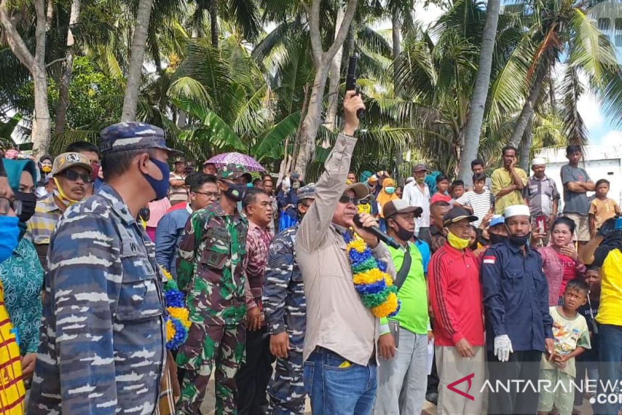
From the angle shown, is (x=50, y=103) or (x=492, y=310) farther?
(x=50, y=103)

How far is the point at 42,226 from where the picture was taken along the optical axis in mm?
4270

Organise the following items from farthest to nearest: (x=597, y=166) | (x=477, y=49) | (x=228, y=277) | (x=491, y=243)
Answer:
1. (x=597, y=166)
2. (x=477, y=49)
3. (x=491, y=243)
4. (x=228, y=277)

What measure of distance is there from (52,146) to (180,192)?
9395 millimetres

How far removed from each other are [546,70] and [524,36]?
113cm

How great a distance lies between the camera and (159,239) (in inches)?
207

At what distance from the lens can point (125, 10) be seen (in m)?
16.0

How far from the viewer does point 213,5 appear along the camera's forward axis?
16781mm

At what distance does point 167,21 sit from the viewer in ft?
60.7

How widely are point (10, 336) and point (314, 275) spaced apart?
1.67 meters

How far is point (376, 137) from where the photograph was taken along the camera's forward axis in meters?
17.9

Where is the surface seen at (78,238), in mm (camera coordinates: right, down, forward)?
(-798, 108, 1860)

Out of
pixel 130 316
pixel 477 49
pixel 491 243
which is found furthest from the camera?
pixel 477 49

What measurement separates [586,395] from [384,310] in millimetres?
3796

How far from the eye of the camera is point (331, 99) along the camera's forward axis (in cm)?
1605

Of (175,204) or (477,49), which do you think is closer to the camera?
(175,204)

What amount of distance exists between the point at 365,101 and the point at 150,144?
16.0 meters

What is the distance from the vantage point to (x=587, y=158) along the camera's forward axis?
25.8 meters

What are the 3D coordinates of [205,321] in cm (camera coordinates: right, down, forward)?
(-85, 91, 434)

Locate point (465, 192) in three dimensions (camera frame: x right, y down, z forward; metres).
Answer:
(2.83, -0.28, 9.90)

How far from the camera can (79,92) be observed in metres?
17.6

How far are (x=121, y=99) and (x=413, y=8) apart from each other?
30.1 feet

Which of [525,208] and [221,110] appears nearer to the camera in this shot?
[525,208]
